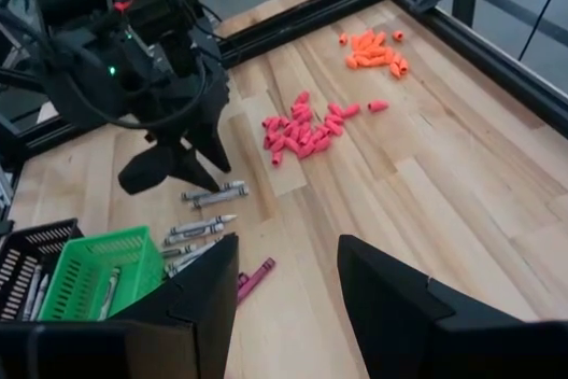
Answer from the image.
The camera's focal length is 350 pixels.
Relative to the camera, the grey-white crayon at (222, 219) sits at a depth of 41.6 cm.
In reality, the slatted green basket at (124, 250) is 7.9 cm wide.
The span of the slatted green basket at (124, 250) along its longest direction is 12.1 cm.
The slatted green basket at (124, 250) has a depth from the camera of 40.3 cm.
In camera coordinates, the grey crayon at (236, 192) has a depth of 43.7 cm.
